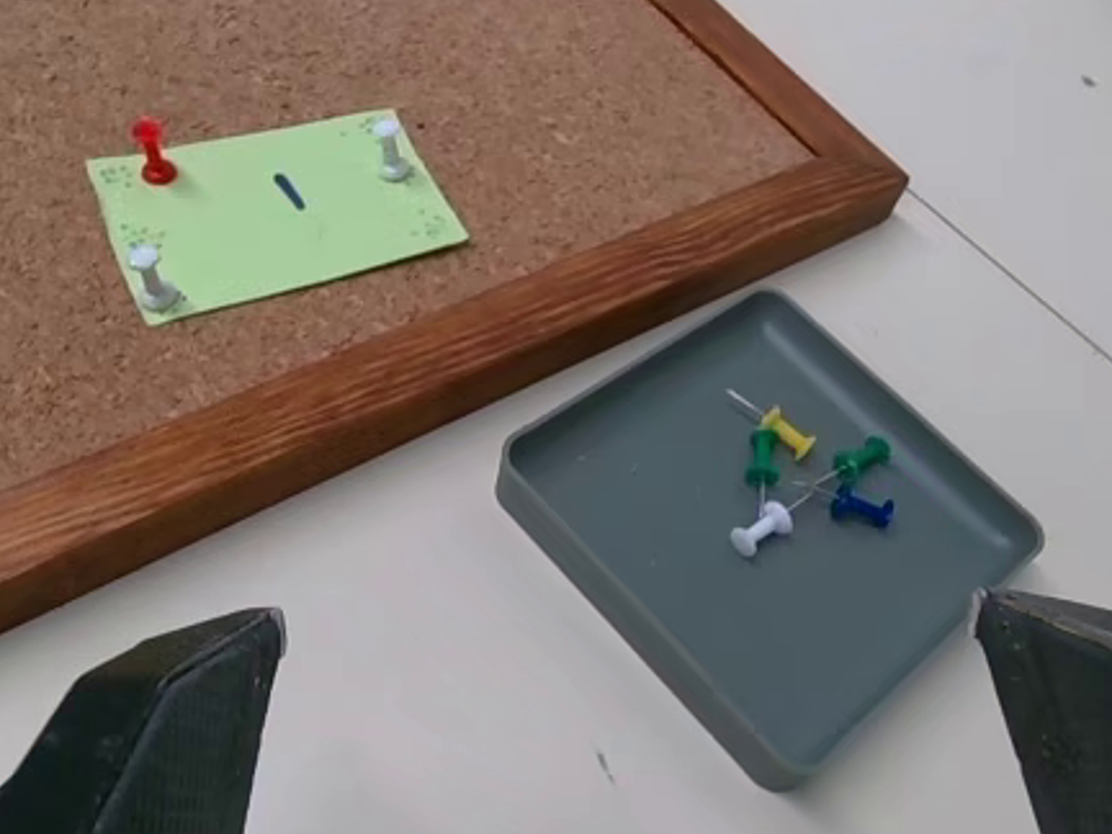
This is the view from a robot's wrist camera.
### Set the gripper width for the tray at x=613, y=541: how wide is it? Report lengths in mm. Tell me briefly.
The real width of the tray at x=613, y=541 is roughly 89 millimeters.

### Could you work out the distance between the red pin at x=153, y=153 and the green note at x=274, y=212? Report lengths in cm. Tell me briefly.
distance from the red pin at x=153, y=153 to the green note at x=274, y=212 is roughly 2.9 centimeters

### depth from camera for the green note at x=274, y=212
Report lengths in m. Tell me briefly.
The distance between the lens and the green note at x=274, y=212 is 0.229 meters.

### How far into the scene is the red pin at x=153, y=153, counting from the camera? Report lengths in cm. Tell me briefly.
From the lens, the red pin at x=153, y=153 is about 22.3 centimeters away.

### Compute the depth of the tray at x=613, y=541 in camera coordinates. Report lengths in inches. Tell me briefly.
Measured from the camera, the tray at x=613, y=541 is 8.4 inches away.

